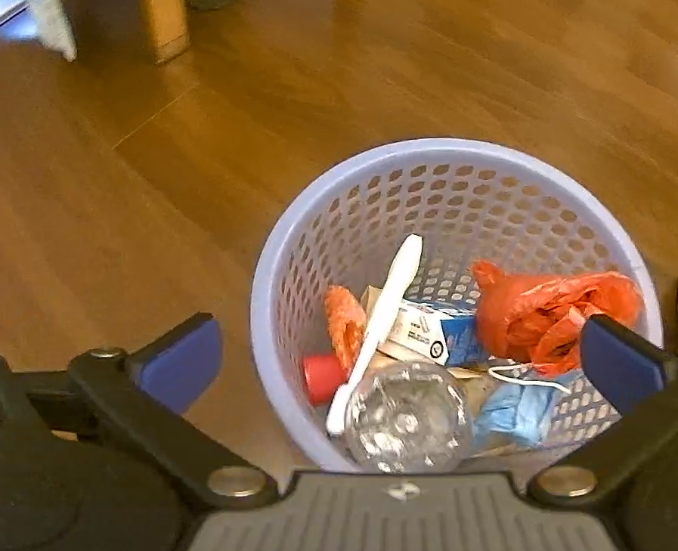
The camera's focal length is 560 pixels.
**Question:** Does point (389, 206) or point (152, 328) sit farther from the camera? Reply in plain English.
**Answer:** Point (152, 328) is more distant.

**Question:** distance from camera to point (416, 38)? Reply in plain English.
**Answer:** It's about 69.9 centimetres away.

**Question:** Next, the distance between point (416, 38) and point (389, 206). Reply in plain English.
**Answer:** Straight line: 41.6 centimetres.

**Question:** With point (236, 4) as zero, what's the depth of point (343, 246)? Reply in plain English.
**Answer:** Looks like -33.5 centimetres.

